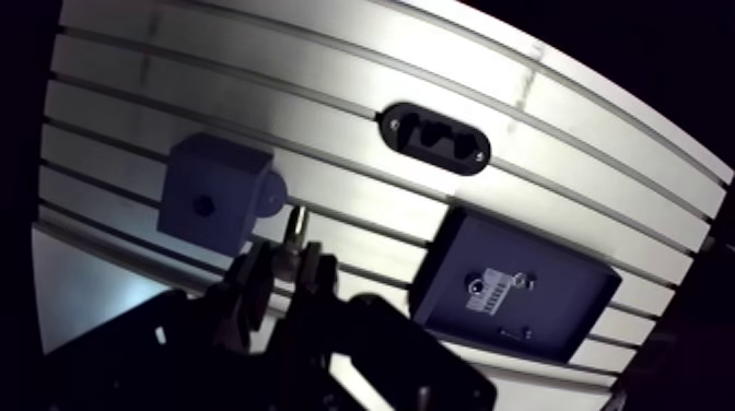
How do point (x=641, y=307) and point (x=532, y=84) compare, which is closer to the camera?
point (x=532, y=84)
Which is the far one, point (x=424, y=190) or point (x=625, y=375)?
point (x=625, y=375)
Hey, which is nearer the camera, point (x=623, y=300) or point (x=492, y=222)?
point (x=492, y=222)
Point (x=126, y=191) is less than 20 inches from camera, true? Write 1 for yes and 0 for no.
1
